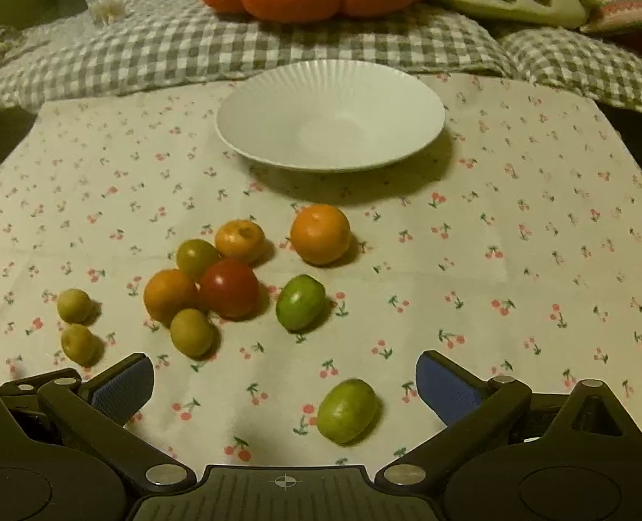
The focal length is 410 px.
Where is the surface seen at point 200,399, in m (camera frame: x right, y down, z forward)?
(-0.071, 0.083, 0.224)

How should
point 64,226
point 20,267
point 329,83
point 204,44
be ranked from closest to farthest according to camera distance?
point 20,267
point 64,226
point 329,83
point 204,44

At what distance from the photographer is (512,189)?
0.34m

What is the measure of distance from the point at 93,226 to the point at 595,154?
0.52 meters

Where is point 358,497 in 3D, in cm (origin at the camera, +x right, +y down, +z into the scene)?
(0.6, 3.5, 5.3)

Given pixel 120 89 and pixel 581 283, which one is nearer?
pixel 581 283

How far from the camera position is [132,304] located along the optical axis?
0.901 feet

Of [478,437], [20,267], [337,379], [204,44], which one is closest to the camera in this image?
[478,437]

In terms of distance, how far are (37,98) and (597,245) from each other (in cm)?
77.3

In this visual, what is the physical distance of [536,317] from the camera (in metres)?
0.25

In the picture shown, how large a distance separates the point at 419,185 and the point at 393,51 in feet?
0.79

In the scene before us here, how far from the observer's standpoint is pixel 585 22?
0.49m

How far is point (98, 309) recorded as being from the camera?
0.27 m

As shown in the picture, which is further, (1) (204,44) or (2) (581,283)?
(1) (204,44)

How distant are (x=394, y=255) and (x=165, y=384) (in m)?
0.18

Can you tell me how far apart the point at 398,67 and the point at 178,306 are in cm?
39.5

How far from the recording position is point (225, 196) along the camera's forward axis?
344mm

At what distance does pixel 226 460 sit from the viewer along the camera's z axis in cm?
19.9

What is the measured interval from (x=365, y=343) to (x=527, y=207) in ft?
0.64

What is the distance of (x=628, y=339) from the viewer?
0.23 meters

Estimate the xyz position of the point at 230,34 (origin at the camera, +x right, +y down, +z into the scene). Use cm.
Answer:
(-11.9, -31.3, 49.0)

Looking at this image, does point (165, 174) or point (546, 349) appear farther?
point (165, 174)

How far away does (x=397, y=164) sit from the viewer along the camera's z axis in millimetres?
362
